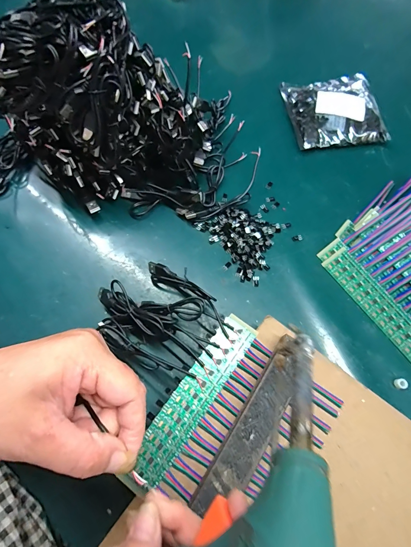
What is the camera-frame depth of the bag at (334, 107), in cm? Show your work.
Edges: (289, 118), (378, 107)
Physical size across the view: about 13.8 cm
Size in the image = sqrt((378 - 289)^2 + (118 - 107)^2) = 90 px
Focal length: about 290 px
Distance from the camera = focal length * physical size / size in the image = 290 * 13.8 / 90 = 44.5 cm
